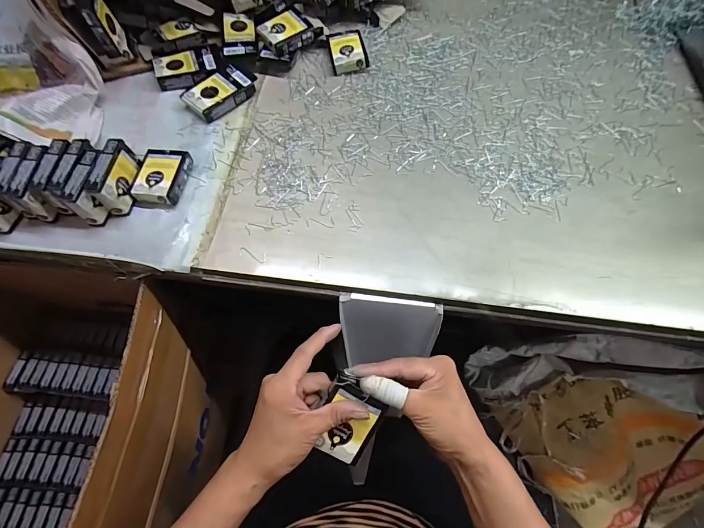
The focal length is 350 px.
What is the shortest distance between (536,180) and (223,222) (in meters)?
0.405

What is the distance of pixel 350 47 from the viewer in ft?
1.797

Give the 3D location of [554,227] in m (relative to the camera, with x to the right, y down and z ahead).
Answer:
(0.246, -0.044, 0.429)

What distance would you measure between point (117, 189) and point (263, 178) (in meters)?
0.172

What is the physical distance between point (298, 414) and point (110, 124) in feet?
1.630

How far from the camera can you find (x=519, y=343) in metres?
0.700

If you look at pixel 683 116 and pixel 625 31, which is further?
pixel 625 31

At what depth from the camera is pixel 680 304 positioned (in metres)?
0.387

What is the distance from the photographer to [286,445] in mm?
293

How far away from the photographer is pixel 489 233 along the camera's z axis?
42.8cm

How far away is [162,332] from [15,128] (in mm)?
309

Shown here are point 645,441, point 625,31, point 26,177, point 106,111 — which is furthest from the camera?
point 645,441

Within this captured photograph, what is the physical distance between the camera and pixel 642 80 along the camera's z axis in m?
0.535

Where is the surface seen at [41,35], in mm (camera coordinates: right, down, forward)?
(-432, -317, 491)

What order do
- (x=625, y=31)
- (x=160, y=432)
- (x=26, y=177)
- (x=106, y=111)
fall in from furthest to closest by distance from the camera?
1. (x=625, y=31)
2. (x=106, y=111)
3. (x=160, y=432)
4. (x=26, y=177)

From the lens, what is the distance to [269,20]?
550 millimetres

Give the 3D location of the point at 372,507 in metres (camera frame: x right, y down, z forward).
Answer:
(0.022, 0.271, 0.394)

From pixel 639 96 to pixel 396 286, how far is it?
47.5 cm

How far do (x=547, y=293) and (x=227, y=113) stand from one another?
0.492 metres

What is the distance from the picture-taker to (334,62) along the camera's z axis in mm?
540

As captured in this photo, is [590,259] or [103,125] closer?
[590,259]

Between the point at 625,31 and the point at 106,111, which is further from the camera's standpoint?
the point at 625,31

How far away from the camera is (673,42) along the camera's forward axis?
0.561 m
